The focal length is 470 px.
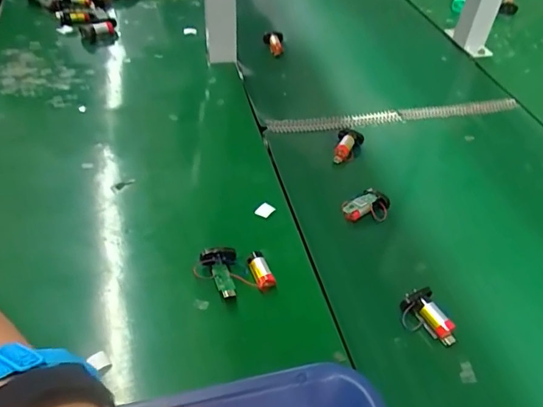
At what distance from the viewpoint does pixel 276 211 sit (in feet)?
1.669

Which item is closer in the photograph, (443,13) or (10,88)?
(10,88)

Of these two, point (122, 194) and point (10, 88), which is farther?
point (10, 88)

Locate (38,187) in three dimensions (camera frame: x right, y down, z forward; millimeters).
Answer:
(-243, -16, 501)

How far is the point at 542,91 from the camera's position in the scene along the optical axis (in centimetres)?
74.2

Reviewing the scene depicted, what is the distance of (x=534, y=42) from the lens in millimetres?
835

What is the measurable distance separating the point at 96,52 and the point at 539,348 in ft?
2.266

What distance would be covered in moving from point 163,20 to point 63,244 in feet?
1.598

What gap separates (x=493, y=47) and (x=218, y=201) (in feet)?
2.008

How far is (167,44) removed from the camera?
77.8 cm

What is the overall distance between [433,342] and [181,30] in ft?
2.068

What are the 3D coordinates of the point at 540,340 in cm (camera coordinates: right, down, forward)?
(24.4, 12.5, 42.0)

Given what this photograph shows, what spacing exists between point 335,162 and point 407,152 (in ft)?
0.312

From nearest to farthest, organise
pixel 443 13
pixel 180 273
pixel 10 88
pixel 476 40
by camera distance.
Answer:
1. pixel 180 273
2. pixel 10 88
3. pixel 476 40
4. pixel 443 13

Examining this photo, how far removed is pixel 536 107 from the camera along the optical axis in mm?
709

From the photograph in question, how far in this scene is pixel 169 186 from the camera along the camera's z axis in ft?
1.689

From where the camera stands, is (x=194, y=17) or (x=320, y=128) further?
(x=194, y=17)

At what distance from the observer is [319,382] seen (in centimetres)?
34.0

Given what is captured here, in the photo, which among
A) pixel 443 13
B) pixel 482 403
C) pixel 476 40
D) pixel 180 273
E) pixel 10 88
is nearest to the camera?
pixel 482 403

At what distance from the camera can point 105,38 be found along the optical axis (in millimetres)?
739

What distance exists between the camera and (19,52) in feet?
2.183

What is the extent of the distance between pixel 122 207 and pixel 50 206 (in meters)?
0.069

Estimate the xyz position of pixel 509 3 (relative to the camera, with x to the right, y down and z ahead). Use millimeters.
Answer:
(470, -395, 917)
